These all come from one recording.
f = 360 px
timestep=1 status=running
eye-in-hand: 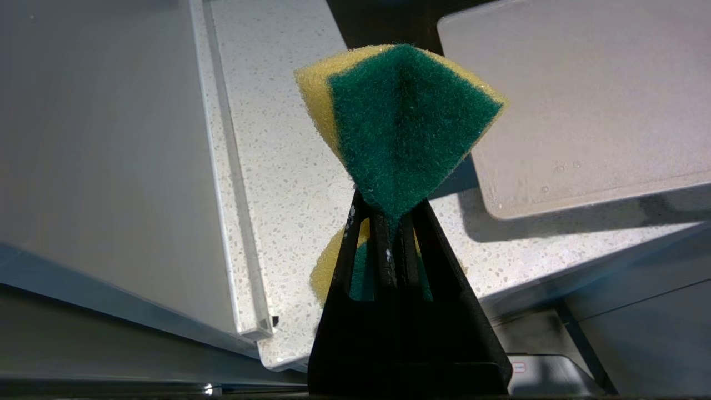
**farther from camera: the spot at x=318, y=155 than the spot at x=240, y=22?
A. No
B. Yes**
A.

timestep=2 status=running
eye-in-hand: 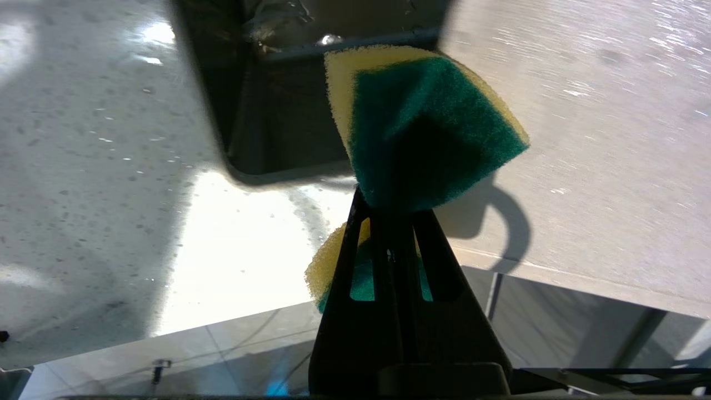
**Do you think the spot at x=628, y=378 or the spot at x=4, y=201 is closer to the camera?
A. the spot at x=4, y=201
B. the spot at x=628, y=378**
A.

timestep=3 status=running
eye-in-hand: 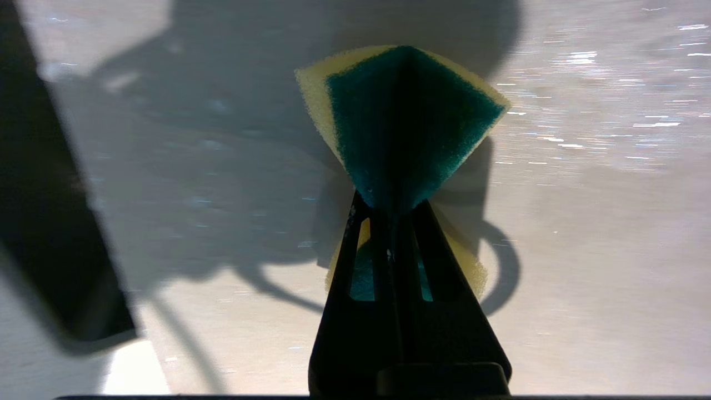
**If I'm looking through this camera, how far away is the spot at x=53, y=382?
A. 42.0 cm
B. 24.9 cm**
B.

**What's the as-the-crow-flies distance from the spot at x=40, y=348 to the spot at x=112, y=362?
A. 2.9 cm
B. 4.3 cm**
B.

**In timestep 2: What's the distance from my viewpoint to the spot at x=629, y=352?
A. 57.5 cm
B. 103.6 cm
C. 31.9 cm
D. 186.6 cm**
A.

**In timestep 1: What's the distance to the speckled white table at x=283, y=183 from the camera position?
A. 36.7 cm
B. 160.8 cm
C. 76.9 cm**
A.

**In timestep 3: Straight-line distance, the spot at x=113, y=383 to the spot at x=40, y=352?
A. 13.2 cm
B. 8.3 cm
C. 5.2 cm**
C.

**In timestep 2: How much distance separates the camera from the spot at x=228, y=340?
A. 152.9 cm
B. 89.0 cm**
A.

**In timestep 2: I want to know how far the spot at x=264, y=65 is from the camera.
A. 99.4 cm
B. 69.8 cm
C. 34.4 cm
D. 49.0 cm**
C.

